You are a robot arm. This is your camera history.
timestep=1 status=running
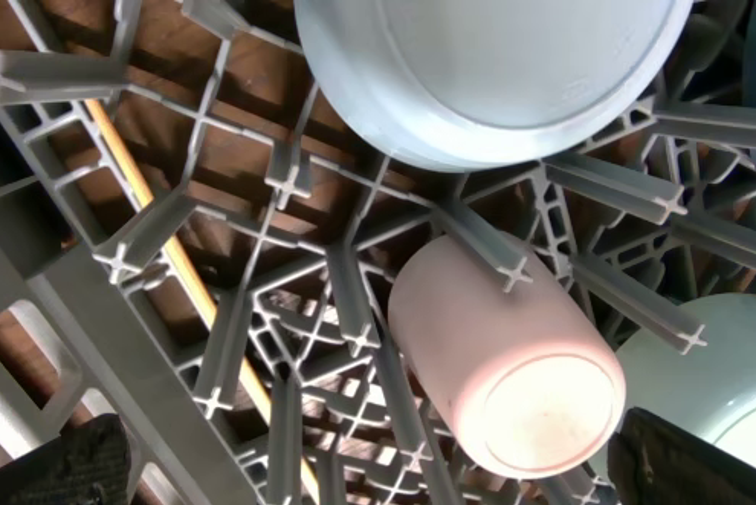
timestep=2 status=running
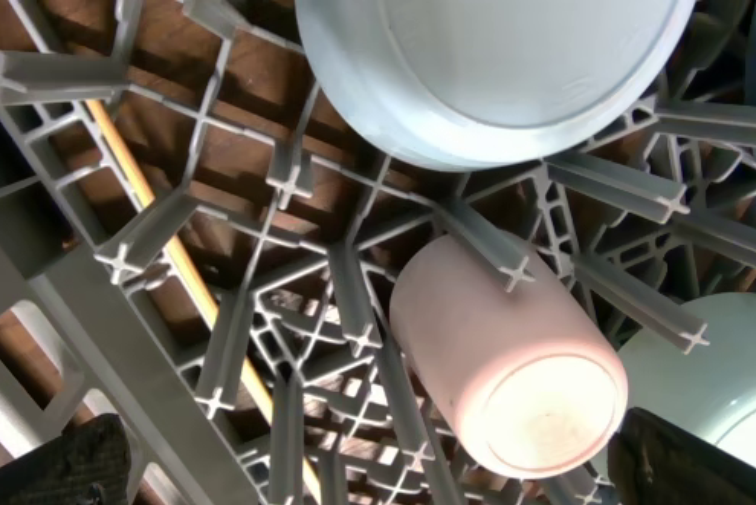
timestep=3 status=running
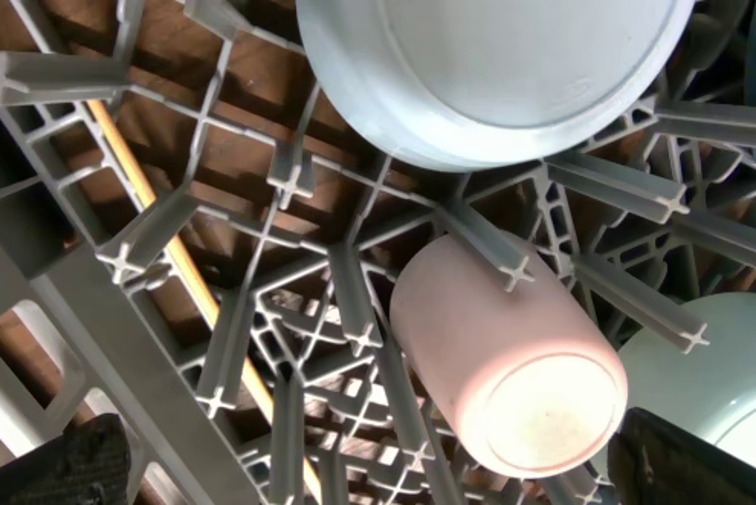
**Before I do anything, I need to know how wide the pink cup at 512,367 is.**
0.059 metres

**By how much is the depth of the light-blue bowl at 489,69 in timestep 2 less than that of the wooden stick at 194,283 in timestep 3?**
0.093 metres

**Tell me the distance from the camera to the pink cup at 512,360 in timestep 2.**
0.149 metres

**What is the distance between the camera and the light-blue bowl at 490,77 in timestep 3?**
0.131 metres

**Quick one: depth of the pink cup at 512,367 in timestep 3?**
0.150 metres

